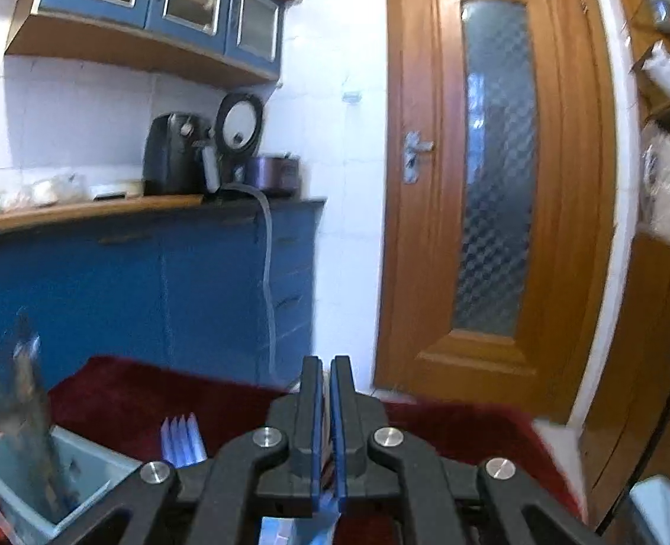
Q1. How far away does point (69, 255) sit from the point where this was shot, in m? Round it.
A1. about 0.58 m

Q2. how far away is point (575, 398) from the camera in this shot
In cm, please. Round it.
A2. about 111 cm

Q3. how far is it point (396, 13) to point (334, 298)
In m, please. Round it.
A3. about 1.21 m

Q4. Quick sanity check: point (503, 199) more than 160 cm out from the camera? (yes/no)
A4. no

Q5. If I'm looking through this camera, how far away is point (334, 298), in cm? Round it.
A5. about 152 cm

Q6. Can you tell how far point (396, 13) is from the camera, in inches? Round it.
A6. about 45 in

